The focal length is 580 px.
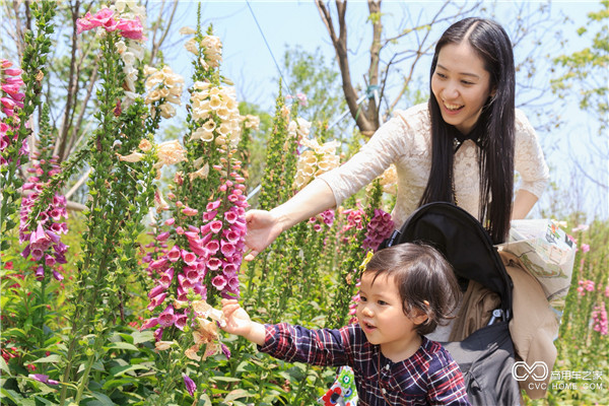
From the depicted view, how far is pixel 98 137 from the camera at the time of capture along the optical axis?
2184 mm

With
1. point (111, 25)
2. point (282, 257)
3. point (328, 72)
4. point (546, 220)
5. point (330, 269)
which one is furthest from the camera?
point (328, 72)

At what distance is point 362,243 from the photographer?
312cm

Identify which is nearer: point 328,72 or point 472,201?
point 472,201

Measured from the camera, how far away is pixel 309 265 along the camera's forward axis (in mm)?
3473

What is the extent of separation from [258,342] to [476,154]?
1472 millimetres

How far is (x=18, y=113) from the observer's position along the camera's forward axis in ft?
7.23

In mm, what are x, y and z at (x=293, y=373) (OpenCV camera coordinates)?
(-57, 910, 3123)

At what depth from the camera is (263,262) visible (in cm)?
352

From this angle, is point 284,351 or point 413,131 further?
point 413,131

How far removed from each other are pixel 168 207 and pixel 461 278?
1.34m

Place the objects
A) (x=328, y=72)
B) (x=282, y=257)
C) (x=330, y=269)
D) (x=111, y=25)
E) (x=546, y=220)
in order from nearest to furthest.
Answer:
1. (x=111, y=25)
2. (x=546, y=220)
3. (x=282, y=257)
4. (x=330, y=269)
5. (x=328, y=72)

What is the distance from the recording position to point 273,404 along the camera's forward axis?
11.1 ft

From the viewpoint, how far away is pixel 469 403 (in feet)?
7.01

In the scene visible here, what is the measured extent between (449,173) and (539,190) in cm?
76

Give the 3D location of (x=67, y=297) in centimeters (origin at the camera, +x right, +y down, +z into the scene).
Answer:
(-87, 35, 215)

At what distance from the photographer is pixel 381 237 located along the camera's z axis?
10.1 feet

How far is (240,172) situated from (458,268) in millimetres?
1134

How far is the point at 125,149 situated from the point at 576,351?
18.7ft

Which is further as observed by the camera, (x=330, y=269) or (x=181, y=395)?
(x=330, y=269)

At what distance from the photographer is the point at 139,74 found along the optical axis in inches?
96.1

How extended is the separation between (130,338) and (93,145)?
36.7 inches

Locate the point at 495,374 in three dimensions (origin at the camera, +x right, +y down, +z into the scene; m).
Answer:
(0.75, 0.67, 2.30)
